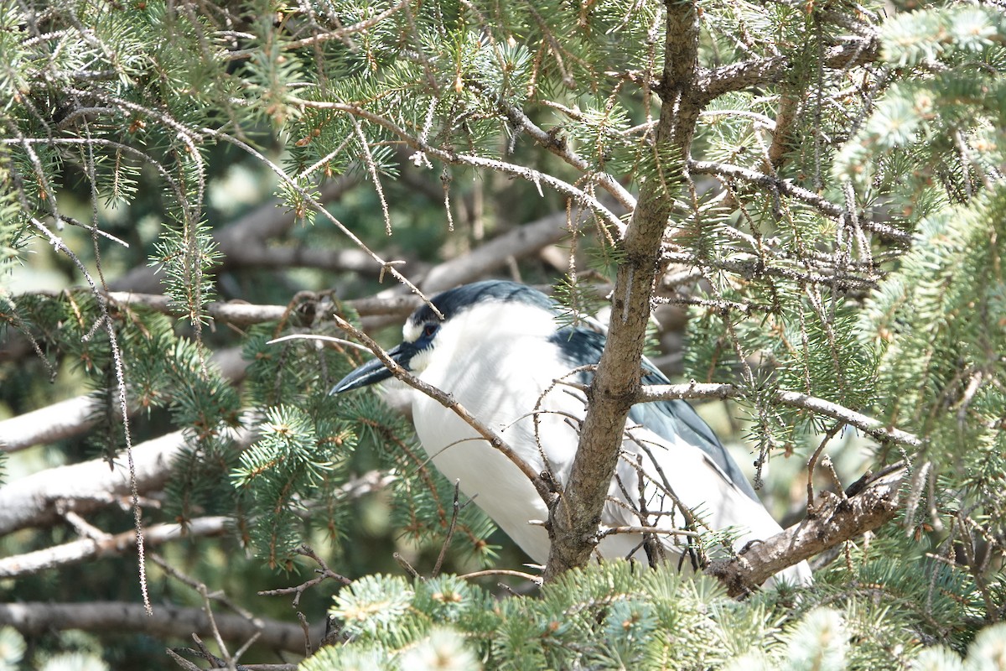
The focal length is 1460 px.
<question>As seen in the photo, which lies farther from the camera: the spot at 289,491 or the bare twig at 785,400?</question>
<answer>the spot at 289,491</answer>
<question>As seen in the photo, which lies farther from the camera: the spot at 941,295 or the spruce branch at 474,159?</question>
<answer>the spruce branch at 474,159</answer>
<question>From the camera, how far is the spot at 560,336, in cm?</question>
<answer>approx. 174.0 cm</answer>
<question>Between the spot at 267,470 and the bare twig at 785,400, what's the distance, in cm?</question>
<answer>approx. 58.5 cm</answer>
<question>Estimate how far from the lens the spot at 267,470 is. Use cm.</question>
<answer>approx. 153.1 cm</answer>
